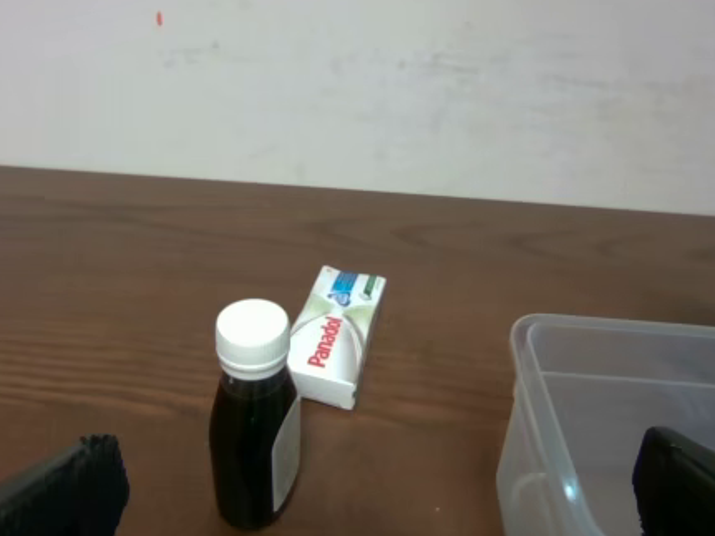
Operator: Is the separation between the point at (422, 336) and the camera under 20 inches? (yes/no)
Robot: yes
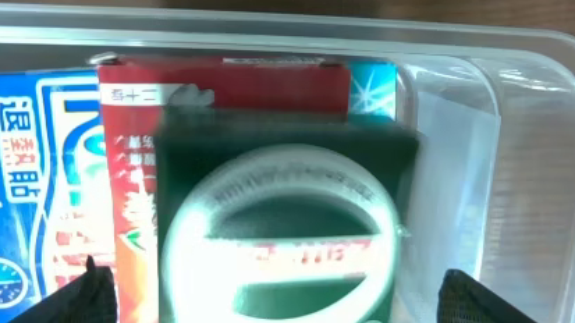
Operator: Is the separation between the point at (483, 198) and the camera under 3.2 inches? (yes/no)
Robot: no
